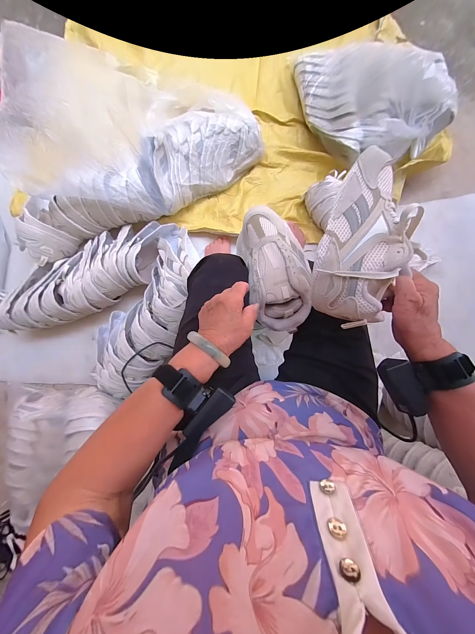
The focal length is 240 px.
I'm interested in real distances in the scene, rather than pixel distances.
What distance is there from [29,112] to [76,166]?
0.168 metres

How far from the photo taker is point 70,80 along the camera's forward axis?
673 mm

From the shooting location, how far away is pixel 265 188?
2.836 ft

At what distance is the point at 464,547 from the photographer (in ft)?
0.566

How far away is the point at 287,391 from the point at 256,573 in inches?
8.85

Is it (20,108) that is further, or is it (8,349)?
(8,349)

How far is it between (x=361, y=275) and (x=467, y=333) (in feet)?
4.272

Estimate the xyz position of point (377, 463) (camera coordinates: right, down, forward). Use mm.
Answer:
(138, 144, 234)

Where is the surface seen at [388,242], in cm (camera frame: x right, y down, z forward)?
(17.2, -8.5, 27.1)

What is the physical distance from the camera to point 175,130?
0.728 m

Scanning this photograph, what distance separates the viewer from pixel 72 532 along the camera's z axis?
183mm

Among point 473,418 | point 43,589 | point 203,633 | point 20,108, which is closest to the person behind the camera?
point 203,633

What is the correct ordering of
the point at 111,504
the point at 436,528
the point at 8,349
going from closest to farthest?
the point at 436,528, the point at 111,504, the point at 8,349

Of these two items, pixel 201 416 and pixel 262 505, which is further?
pixel 201 416

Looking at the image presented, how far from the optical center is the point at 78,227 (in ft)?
2.412

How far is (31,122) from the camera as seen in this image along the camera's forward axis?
61.4cm

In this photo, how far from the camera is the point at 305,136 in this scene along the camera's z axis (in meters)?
0.914

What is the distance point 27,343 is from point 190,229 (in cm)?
63.4

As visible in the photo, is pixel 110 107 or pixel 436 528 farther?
pixel 110 107

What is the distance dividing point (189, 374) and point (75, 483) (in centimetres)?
14.1

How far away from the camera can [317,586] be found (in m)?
0.145

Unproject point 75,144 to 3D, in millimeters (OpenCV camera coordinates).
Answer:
(-433, -462, 638)

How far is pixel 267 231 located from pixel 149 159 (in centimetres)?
50.2
